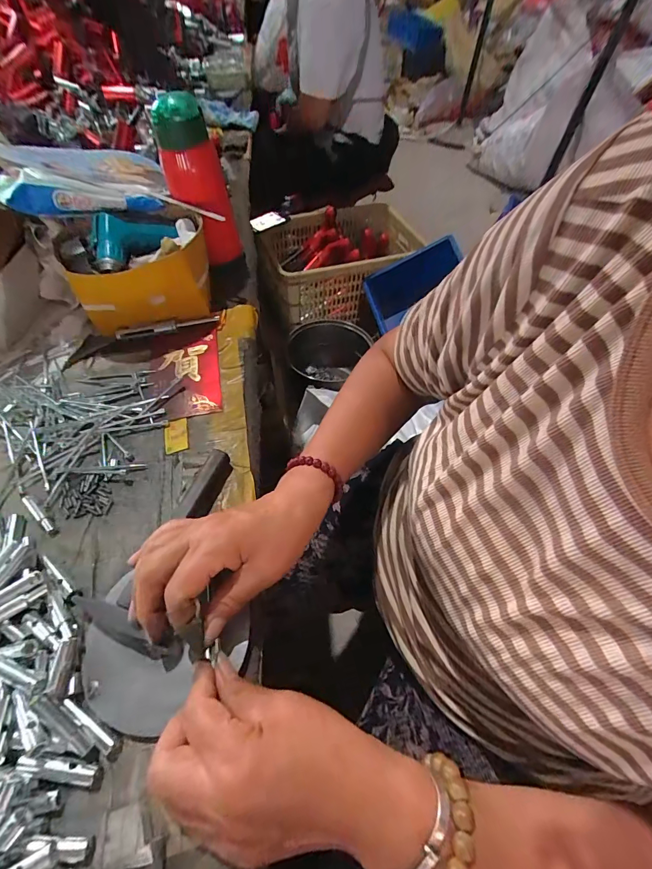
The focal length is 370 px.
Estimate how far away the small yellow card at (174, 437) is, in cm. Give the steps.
Opposite edges: (175, 420), (175, 454)
Actual size ≈ 3.7 cm
Size in pixels = 454 - 420 = 34 px
Distance from the camera = focal length × actual size / size in pixels = 370 × 3.7 / 34 = 40.3 cm
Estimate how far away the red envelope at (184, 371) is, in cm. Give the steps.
Opposite edges: (212, 330), (212, 413)
Actual size ≈ 10.3 cm
Size in pixels = 413 - 330 = 83 px
Distance from the camera = focal length × actual size / size in pixels = 370 × 10.3 / 83 = 45.9 cm
